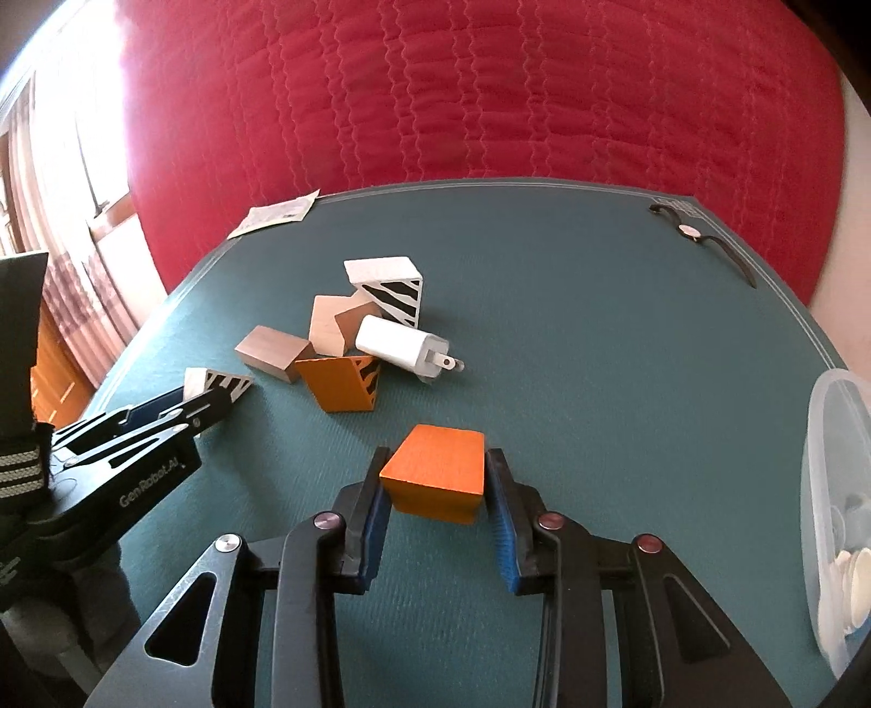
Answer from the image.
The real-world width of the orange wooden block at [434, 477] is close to 3.2 centimeters.
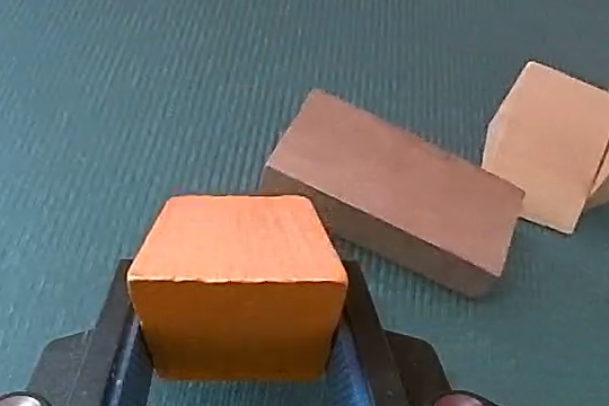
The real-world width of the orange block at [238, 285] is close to 3.0 centimeters.
